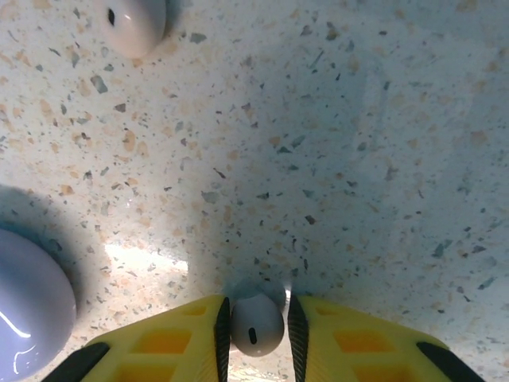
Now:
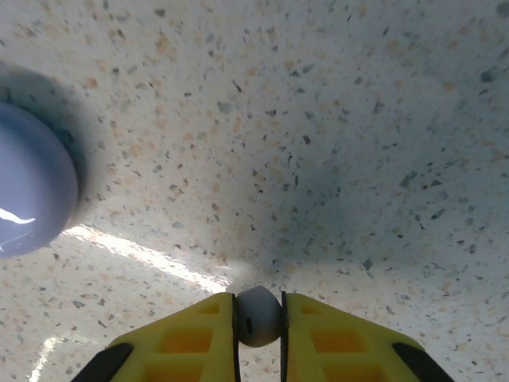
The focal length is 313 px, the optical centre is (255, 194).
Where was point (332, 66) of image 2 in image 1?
[327, 135]
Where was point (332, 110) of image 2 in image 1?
[335, 184]
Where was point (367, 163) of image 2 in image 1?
[388, 237]
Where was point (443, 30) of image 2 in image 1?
[463, 71]
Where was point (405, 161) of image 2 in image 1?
[434, 229]
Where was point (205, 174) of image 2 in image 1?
[203, 268]
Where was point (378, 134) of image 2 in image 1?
[395, 203]
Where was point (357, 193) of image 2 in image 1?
[380, 270]
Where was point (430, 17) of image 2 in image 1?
[443, 58]
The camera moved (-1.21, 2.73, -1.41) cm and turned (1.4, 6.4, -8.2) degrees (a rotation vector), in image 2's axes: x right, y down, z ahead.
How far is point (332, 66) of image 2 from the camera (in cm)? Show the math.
In image 1: (327, 135)
Lens distortion: small
Without the rotation = (327, 135) rotated by (-1.4, -6.4, 8.2) degrees = (298, 152)
Shift in y = 152 - 66 = 86 px
Pixels from centre = 152 - 194 = -42 px
Depth = (focal length · move down - pixels from centre · move ahead) / shift = (313 · 2.73 - (-42) · (-1.41)) / 86 = (854.49 - 59.22) / 86 = 795.27 / 86 = 9.2 cm
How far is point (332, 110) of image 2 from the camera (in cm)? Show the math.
In image 1: (335, 184)
Lens distortion: small
Without the rotation = (335, 184) rotated by (-1.4, -6.4, 8.2) degrees = (299, 201)
Shift in y = 201 - 110 = 91 px
Pixels from centre = 201 - 194 = 7 px
Depth = (focal length · move down - pixels from centre · move ahead) / shift = (313 · 2.73 - 7 · (-1.41)) / 91 = (854.49 - (-9.87)) / 91 = 864.36 / 91 = 9.5 cm
